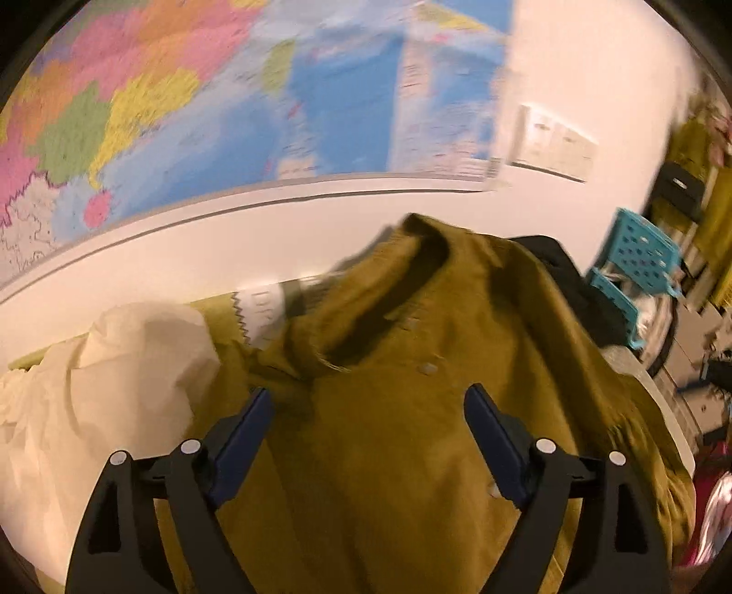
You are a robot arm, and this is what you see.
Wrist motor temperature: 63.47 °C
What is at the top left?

A colourful map

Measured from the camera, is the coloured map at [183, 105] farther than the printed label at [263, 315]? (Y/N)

N

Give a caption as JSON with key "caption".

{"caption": "A gripper in front of an olive-brown garment, with a map on the wall behind"}

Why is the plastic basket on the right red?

It isn't red; it's teal blue.

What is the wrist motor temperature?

63.47 °C

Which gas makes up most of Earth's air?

Nitrogen

